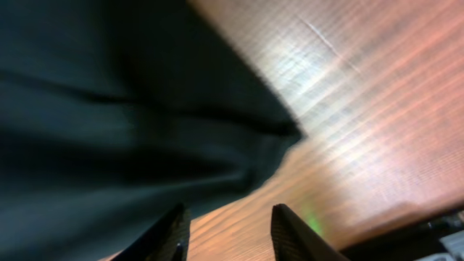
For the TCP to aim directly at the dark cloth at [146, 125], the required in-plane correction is 4 centimeters to the left and 3 centimeters up.
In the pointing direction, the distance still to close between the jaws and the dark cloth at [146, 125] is 3 centimeters.
